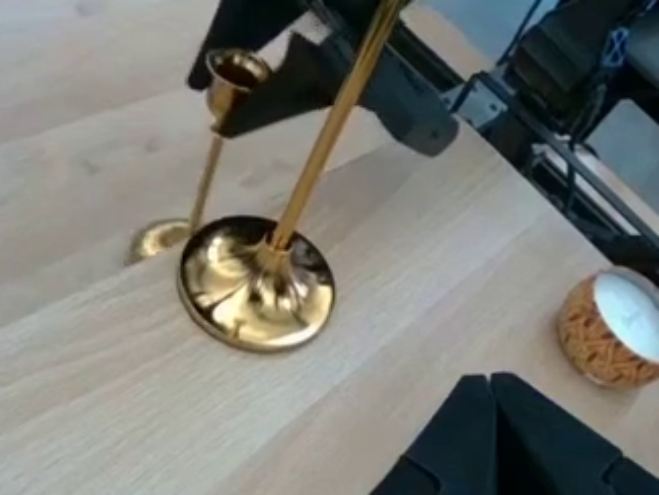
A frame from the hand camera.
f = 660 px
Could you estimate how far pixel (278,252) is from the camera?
Maybe 0.270 m.

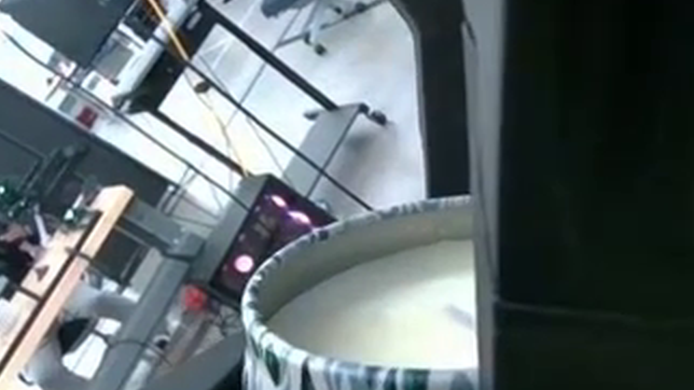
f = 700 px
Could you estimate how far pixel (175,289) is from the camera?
Maybe 2.691 m.

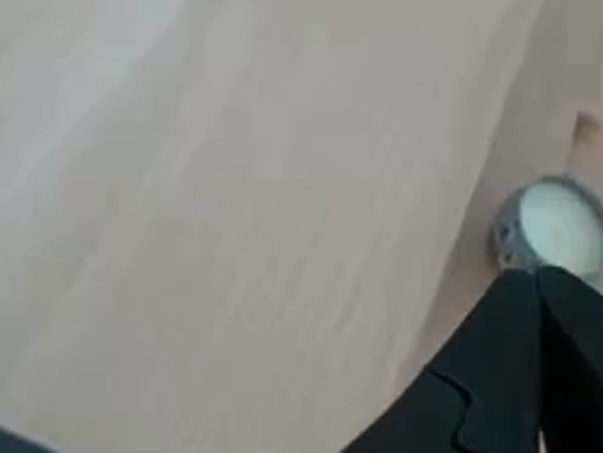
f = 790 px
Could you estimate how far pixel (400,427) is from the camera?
Maybe 0.066 m.

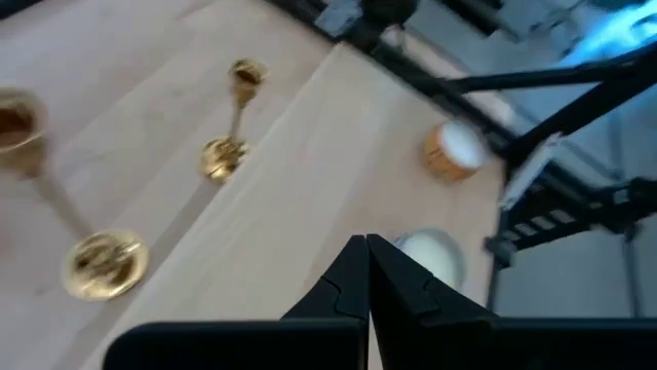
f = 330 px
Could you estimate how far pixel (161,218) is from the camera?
Maybe 0.367 m.

